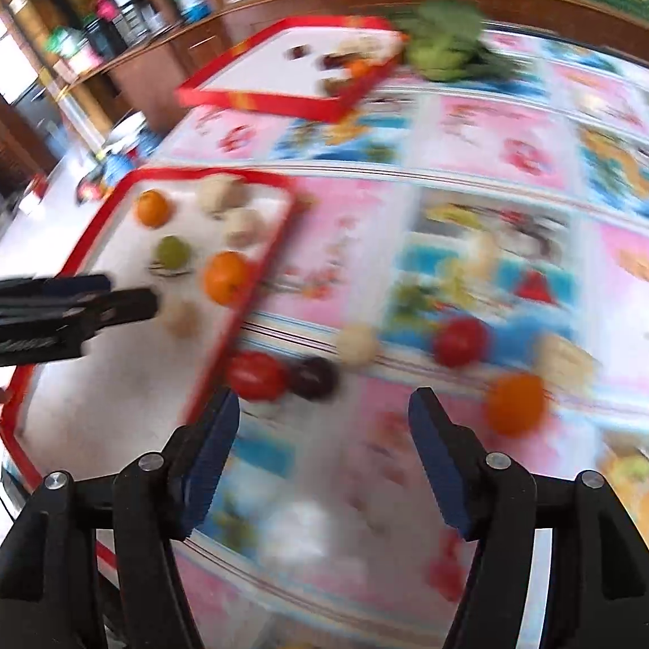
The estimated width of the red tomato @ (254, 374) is 0.035 m.
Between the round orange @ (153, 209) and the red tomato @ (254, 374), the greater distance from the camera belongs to the round orange.
